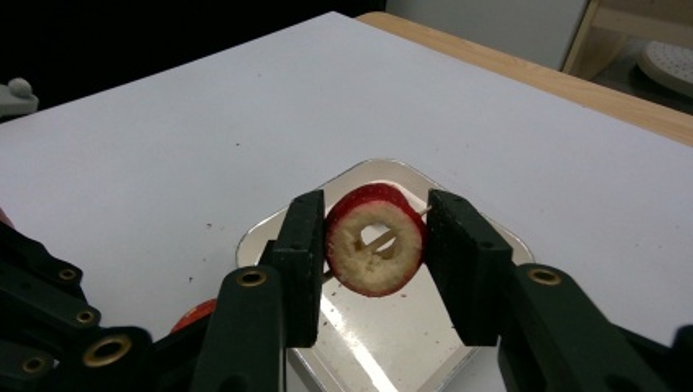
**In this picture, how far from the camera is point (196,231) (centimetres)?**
About 27.1 cm.

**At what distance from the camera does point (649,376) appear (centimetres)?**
It's about 4.6 cm away.

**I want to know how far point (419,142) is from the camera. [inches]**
It's 13.0 in away.

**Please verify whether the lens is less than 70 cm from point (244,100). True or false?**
True.

